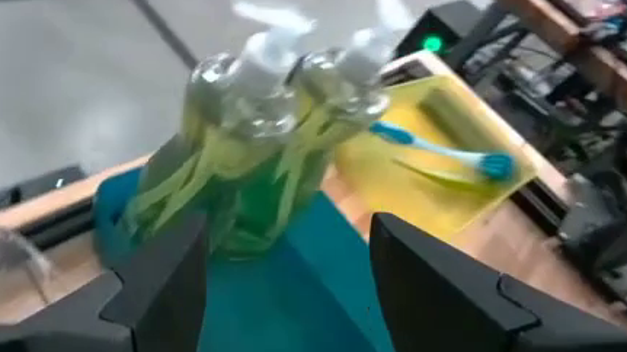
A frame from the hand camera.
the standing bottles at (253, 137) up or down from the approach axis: Down
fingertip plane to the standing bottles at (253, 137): 13.8 cm
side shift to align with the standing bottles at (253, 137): Left 1.2 cm
